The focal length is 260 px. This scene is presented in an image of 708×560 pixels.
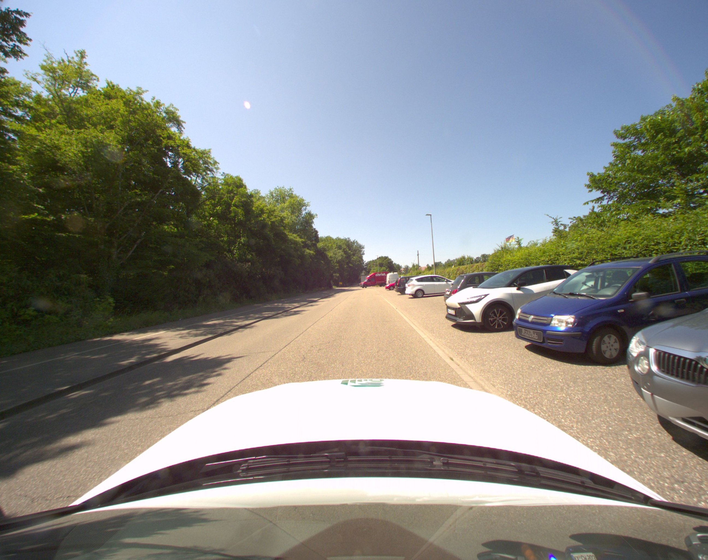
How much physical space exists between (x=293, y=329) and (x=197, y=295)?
12.1 meters

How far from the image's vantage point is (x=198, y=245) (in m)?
17.0

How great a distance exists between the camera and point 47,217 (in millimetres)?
10294

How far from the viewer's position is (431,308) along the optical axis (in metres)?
12.4

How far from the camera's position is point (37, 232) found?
390 inches

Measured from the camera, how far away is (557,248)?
11648 mm

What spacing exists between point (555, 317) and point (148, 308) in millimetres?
16140

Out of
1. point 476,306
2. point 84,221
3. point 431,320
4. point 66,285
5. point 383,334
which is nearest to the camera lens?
point 476,306

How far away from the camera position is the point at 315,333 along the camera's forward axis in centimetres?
773

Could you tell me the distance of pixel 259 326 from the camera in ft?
34.0

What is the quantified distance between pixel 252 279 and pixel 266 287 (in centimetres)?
388

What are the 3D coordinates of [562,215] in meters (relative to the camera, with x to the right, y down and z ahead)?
(9.44, -2.86, 12.27)

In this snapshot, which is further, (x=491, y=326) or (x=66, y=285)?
(x=66, y=285)

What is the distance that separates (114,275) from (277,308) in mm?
8507

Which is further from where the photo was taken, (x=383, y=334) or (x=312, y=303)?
(x=312, y=303)

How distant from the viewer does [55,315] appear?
8.51 metres

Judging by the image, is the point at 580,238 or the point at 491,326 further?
the point at 580,238

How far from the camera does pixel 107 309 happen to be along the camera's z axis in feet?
34.0

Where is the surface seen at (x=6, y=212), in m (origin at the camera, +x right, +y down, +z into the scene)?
(-12.23, -2.24, 9.18)

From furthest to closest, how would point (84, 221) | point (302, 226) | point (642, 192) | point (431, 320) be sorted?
1. point (302, 226)
2. point (642, 192)
3. point (84, 221)
4. point (431, 320)

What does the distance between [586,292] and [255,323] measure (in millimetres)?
11090

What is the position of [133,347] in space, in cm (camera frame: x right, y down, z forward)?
(-623, 189, 731)

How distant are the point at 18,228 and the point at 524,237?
909 inches
